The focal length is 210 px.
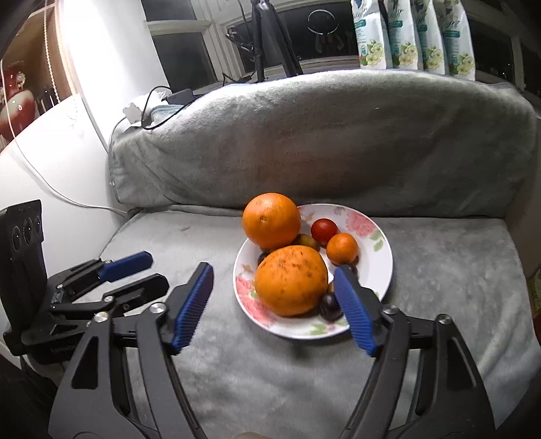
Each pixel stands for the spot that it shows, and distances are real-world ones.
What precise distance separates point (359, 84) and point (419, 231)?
199mm

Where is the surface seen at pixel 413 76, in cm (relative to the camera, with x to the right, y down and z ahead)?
(15.2, -14.8, 14.7)

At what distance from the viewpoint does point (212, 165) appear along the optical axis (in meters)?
0.296

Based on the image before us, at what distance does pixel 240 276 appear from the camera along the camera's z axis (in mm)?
231

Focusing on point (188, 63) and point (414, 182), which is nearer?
point (414, 182)

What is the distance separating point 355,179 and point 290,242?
0.378 ft

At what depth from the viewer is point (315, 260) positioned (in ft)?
0.618

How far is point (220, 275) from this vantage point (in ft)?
0.885

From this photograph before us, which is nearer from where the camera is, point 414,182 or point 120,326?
point 120,326

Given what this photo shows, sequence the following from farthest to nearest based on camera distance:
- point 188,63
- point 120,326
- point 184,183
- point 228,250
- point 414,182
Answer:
point 188,63, point 184,183, point 228,250, point 414,182, point 120,326

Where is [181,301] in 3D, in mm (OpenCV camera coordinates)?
(-39, 38, 79)

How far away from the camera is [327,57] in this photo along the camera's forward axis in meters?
0.704

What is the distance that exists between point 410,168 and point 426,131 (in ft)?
0.174

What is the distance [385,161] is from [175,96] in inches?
15.92

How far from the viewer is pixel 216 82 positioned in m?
0.853

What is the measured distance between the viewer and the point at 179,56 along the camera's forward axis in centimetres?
64.4

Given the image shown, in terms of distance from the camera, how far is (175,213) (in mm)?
422
